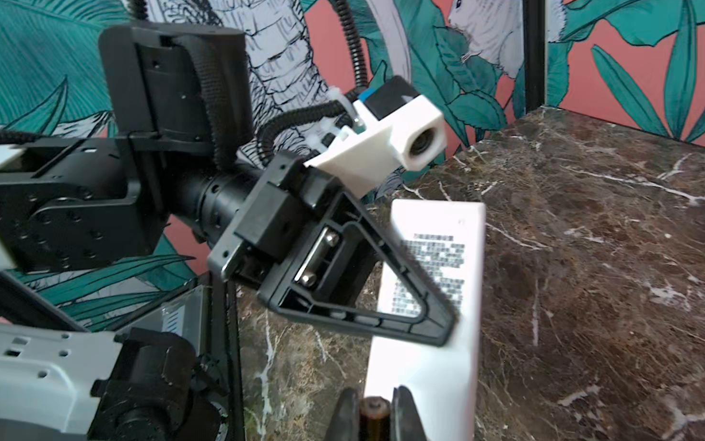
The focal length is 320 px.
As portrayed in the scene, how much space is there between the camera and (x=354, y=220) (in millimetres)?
157

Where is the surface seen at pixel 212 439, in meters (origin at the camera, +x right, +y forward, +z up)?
(-0.150, 0.358, -0.222)

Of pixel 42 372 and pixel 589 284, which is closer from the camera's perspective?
pixel 42 372

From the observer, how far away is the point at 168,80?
169 millimetres

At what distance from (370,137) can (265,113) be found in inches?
16.19

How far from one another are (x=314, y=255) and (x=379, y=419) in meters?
0.08

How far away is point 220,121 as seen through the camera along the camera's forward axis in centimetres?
18.1

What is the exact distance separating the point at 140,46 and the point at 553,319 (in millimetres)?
409

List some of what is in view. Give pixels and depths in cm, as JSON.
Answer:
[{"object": "slim dark battery", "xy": [373, 431], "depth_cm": 8.3}]

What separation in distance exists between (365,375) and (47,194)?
1.043 feet

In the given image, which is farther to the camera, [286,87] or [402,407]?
[286,87]

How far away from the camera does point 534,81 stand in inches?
26.67

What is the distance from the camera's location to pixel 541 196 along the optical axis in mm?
477

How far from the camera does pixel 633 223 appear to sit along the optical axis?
0.39 m

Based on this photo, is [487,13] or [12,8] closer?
[12,8]

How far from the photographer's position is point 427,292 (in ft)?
0.48

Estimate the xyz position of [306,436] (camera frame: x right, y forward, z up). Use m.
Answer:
(-0.048, 0.347, -0.216)

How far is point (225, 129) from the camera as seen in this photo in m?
0.18
